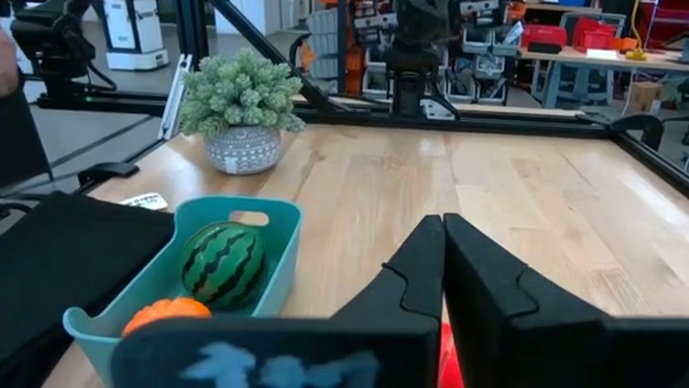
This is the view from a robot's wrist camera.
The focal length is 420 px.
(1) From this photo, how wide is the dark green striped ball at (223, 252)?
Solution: 5.4 cm.
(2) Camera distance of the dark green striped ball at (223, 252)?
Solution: 28.9 cm.
